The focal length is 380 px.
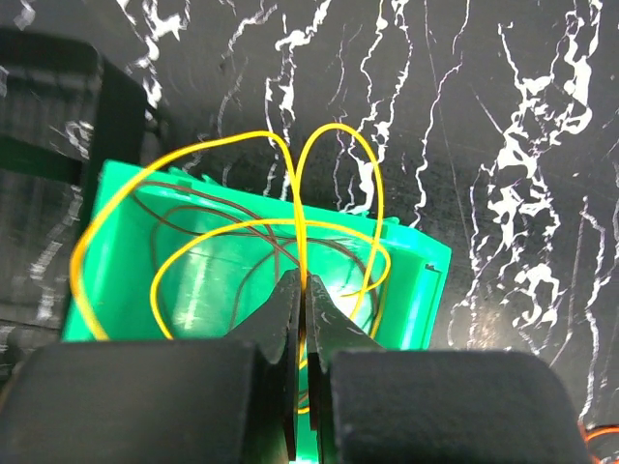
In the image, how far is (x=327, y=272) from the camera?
24.4cm

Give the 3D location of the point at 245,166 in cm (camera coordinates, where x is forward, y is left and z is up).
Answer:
(24.3, 4.2, 4.4)

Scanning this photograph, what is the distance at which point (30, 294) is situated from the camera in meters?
0.237

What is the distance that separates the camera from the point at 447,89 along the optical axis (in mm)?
249

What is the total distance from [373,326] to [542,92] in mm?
194

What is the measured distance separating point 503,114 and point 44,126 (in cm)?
29.8

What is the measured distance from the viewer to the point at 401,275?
0.222 metres

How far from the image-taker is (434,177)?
0.820ft

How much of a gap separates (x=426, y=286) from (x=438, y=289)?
12mm

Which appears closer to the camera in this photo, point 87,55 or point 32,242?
point 87,55

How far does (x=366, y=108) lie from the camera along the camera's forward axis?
0.247 m

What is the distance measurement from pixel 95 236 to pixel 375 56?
19.9cm

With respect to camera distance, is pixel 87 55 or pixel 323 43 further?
pixel 323 43

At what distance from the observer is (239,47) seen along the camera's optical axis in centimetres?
24.2

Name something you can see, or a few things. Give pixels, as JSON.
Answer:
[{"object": "yellow cable", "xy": [334, 126]}]

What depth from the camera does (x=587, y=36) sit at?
254 millimetres

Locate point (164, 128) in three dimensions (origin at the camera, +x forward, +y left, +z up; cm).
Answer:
(24.0, 9.3, 6.9)

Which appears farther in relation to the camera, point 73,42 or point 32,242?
point 32,242
